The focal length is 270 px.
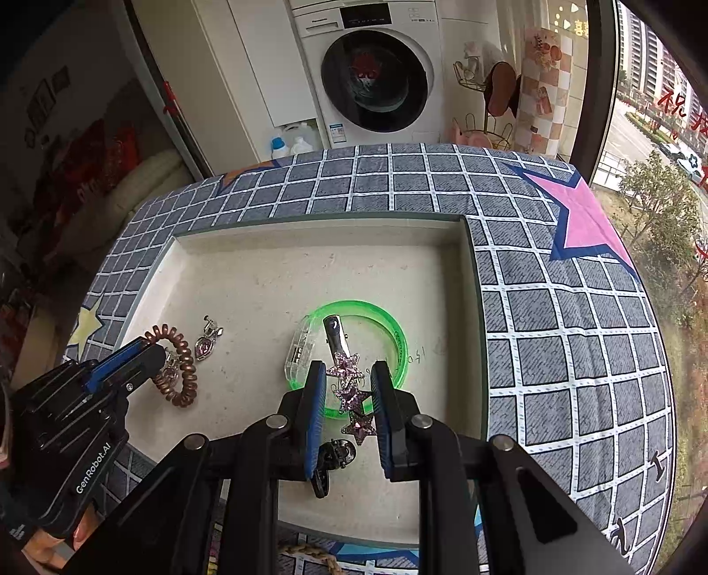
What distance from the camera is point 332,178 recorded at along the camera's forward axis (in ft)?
0.985

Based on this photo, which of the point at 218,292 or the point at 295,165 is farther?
the point at 295,165

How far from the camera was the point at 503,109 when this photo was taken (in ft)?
2.332

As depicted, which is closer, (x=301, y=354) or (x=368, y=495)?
(x=368, y=495)

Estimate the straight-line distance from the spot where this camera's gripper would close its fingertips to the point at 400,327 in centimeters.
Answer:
5.5

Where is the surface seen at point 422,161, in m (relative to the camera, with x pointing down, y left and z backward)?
(-0.170, -0.091, -0.288)

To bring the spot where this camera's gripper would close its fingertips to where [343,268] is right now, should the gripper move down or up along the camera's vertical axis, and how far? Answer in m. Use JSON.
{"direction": "up", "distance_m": 0.064}

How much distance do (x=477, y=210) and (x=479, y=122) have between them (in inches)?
46.72

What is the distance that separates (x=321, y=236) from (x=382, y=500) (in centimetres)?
20.2

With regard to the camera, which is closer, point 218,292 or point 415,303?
point 415,303

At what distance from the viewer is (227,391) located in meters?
0.179

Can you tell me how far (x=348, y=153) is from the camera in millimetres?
323

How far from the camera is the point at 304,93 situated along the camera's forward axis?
1014 mm

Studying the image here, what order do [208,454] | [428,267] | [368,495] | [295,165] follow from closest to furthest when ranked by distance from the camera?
[208,454] → [368,495] → [428,267] → [295,165]

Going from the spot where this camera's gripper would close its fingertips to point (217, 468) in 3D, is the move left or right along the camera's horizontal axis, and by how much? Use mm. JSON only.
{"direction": "left", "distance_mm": 37}

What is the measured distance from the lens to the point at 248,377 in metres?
0.183

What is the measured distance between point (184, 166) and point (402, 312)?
4.589 feet

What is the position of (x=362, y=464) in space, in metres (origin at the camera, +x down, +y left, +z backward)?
(0.095, -0.009, -0.139)

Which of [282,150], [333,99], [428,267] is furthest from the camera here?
[282,150]

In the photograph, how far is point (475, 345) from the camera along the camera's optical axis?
0.471 ft

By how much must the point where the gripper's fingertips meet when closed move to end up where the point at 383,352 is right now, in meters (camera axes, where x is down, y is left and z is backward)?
(-0.004, -0.023, -0.045)

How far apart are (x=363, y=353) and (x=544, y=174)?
0.315 meters

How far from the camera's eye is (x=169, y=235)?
1.061 feet

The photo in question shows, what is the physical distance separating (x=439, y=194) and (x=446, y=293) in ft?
0.408

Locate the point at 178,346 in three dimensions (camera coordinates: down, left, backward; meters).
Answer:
(0.032, 0.121, -0.167)

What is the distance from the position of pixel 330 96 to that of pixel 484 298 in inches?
49.20

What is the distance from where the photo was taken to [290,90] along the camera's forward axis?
999mm
